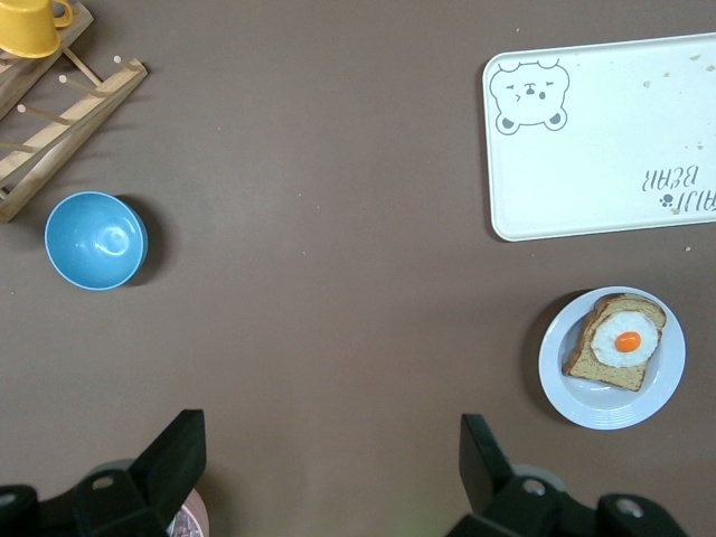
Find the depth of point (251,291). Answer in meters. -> Roughly 0.655 m.
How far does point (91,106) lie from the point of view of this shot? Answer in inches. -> 23.4 in from the camera.
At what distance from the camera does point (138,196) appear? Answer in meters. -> Point (138,196) sits about 0.637 m away.
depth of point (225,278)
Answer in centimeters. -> That's 65.2 cm.
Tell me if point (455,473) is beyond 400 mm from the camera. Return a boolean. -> True
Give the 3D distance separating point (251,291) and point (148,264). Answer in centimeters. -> Roughly 15.9 cm in a straight line.
